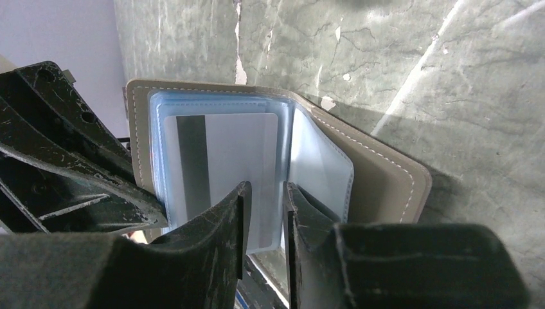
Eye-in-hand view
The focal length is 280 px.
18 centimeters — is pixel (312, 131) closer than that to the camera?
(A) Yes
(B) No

(A)

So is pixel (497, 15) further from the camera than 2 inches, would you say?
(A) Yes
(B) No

(A)

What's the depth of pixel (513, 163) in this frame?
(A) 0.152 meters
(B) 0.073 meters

(B)

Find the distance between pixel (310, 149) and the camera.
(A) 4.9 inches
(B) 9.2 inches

(A)

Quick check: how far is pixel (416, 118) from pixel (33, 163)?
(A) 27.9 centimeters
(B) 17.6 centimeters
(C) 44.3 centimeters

(B)

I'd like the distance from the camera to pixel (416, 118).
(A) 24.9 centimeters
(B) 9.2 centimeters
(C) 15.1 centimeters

(B)

